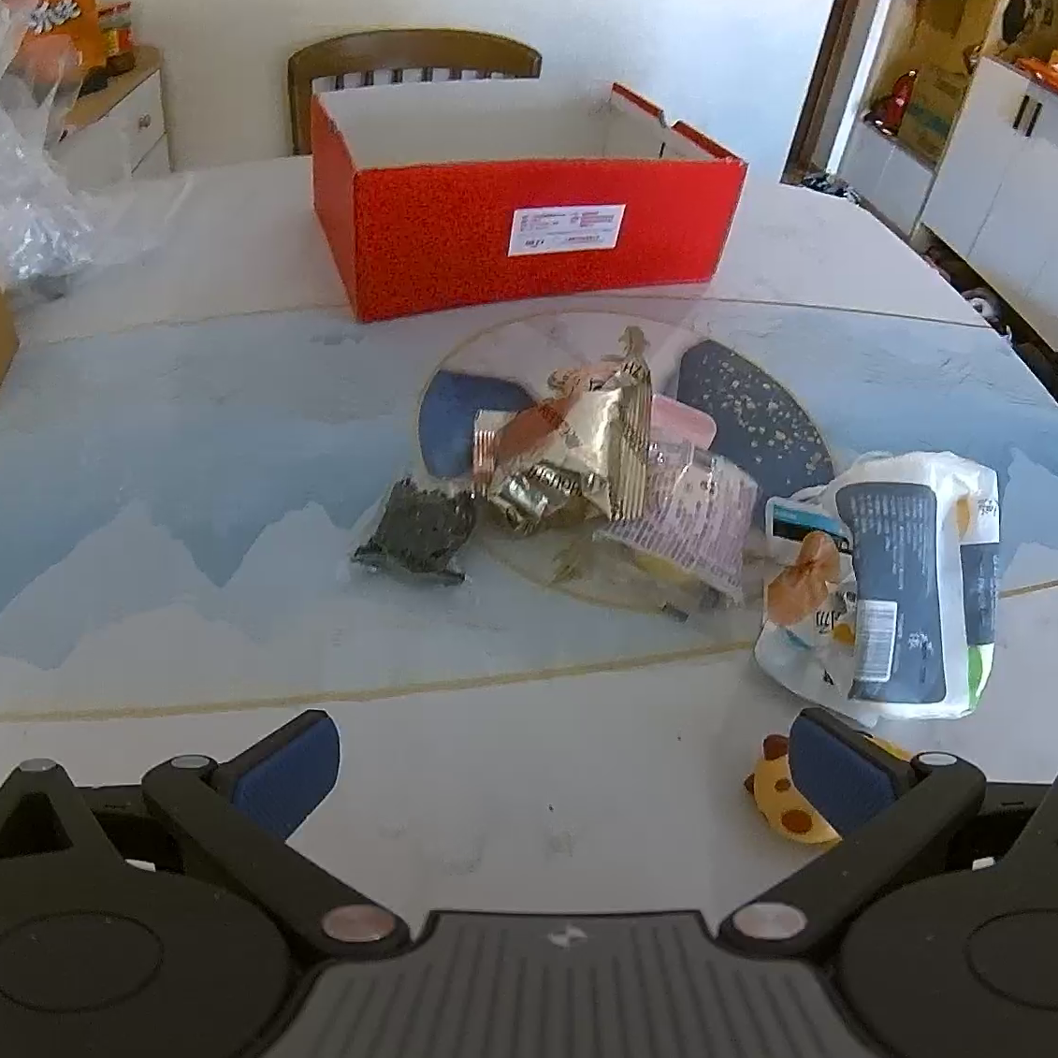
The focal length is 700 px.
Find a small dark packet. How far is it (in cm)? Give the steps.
Pixel: (424, 528)
Opposite edges: (378, 520), (468, 539)
Span in the image = √((468 − 378)² + (539 − 520)²) = 92 px
Real span ≈ 4.2 cm
Distance from the camera = focal length × real span ÷ span in the image = 700 × 4.2 ÷ 92 = 32.0 cm
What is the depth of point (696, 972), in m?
0.053
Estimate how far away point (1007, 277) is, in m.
1.986
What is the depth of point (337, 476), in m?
0.346
